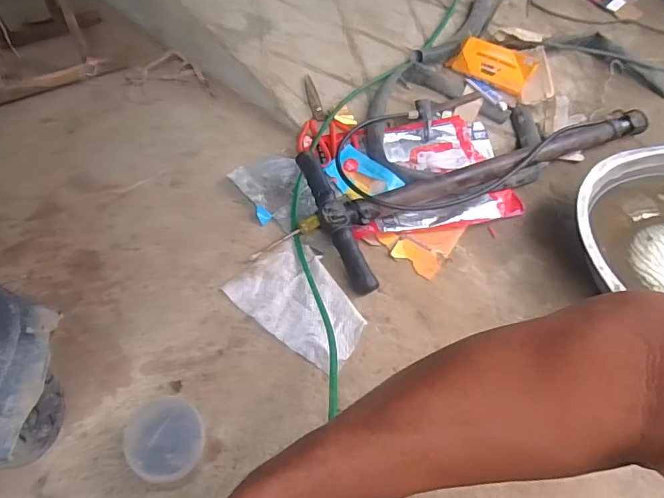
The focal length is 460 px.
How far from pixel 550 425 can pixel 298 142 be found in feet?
2.184

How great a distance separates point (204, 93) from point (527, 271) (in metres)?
0.663

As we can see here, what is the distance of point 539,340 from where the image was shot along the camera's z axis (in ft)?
0.823

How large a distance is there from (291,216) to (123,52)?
1.971ft

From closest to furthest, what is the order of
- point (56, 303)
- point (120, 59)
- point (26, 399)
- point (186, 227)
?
1. point (26, 399)
2. point (56, 303)
3. point (186, 227)
4. point (120, 59)

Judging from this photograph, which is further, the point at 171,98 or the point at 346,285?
the point at 171,98

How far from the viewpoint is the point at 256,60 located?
2.851 feet

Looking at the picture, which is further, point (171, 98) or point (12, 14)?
point (12, 14)

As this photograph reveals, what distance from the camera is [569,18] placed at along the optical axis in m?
1.173

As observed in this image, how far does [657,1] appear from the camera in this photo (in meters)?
1.280

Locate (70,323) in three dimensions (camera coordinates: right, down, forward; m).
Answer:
(-0.363, 0.103, 0.590)

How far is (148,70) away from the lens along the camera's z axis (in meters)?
0.925

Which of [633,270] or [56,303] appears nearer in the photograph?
[56,303]

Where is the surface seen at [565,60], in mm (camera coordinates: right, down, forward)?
(490, -407, 1058)

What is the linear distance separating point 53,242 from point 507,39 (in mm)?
954

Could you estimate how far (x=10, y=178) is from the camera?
71.7cm

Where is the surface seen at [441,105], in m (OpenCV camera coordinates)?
(0.205, -0.280, 0.921)

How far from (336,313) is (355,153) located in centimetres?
31.7

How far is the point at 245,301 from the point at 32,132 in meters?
0.559

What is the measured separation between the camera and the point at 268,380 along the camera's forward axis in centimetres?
58.7

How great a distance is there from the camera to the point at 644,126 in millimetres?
949

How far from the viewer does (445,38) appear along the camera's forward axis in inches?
40.93

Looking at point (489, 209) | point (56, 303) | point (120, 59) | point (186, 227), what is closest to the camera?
point (56, 303)
